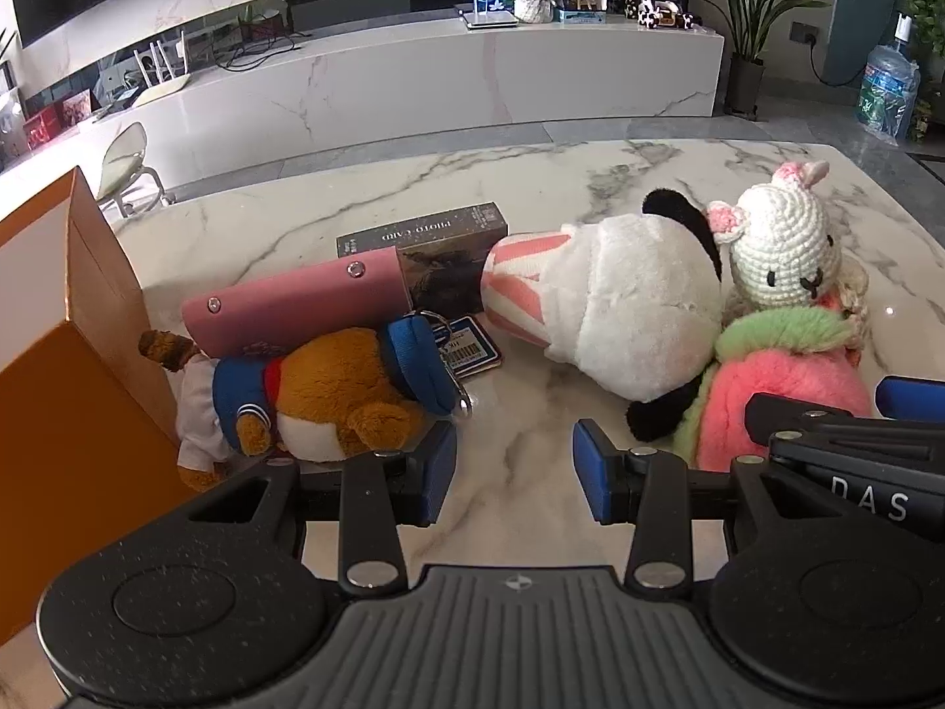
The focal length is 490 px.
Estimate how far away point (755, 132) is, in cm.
145.8
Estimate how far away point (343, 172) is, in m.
0.407
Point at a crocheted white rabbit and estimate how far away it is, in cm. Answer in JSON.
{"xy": [778, 233], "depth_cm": 18.4}
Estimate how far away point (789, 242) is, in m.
0.182
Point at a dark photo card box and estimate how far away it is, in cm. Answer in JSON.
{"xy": [443, 248], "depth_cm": 24.2}
